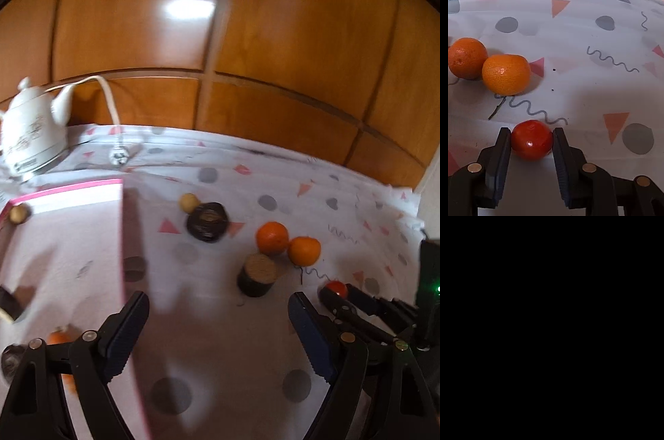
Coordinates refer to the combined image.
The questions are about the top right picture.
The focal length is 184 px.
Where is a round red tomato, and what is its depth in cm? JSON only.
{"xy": [532, 139], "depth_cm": 10.9}
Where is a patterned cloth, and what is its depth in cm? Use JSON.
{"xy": [595, 60], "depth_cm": 19.8}
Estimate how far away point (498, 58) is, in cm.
14.8
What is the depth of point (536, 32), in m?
0.227
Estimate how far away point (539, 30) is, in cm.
23.1
